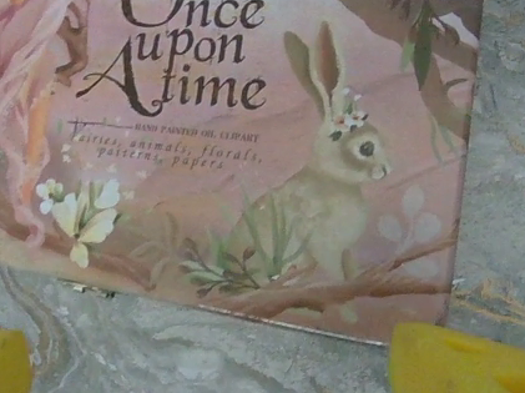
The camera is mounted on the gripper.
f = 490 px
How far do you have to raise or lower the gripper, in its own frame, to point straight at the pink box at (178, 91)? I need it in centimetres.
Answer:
2.2 up
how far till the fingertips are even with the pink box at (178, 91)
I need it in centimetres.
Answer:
9.8
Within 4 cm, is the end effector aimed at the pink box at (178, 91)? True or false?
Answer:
true
